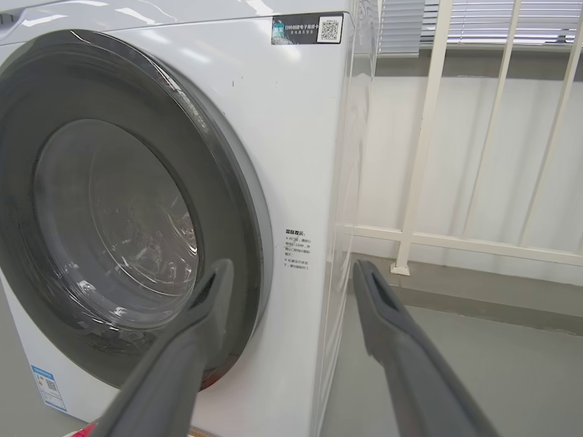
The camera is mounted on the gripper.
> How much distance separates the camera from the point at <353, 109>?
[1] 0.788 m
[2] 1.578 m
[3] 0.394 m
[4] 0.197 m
[3]
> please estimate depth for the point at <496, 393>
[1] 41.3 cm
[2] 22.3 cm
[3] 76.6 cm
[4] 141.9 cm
[3]
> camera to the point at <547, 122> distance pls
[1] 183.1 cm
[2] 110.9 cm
[2]
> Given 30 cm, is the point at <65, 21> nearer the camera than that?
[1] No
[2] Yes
[1]
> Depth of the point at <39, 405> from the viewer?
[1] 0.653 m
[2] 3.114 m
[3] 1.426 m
[1]
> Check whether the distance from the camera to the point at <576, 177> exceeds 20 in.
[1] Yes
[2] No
[1]
